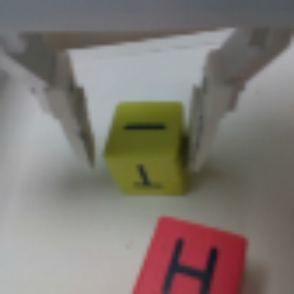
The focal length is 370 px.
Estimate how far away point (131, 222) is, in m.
0.182
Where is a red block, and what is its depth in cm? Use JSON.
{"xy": [183, 257], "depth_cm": 13.1}
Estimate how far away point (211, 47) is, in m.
0.246
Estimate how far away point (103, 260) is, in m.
0.173
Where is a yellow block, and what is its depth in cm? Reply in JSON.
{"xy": [141, 155], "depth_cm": 15.8}
